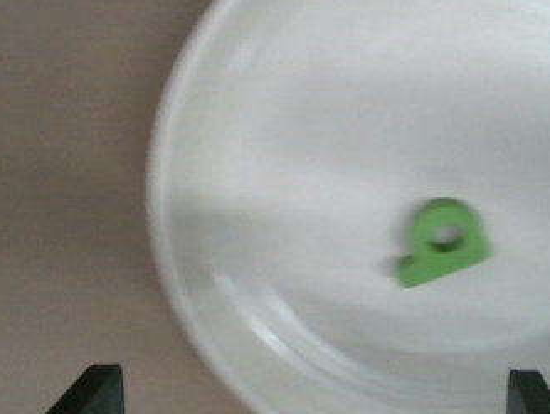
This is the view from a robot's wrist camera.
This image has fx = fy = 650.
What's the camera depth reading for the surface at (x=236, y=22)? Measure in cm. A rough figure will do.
18 centimetres
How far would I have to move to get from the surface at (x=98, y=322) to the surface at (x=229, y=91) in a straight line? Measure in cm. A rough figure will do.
11 centimetres
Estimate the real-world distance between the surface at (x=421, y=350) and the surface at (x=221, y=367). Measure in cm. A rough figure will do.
7 centimetres
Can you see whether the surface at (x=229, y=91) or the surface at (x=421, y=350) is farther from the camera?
The surface at (x=421, y=350)
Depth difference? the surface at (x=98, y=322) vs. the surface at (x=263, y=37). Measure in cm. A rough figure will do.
6 centimetres
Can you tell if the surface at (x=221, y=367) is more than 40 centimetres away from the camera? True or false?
False
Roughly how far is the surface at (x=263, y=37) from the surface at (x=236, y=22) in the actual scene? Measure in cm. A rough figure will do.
1 centimetre
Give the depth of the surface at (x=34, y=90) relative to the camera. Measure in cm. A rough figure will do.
22 centimetres
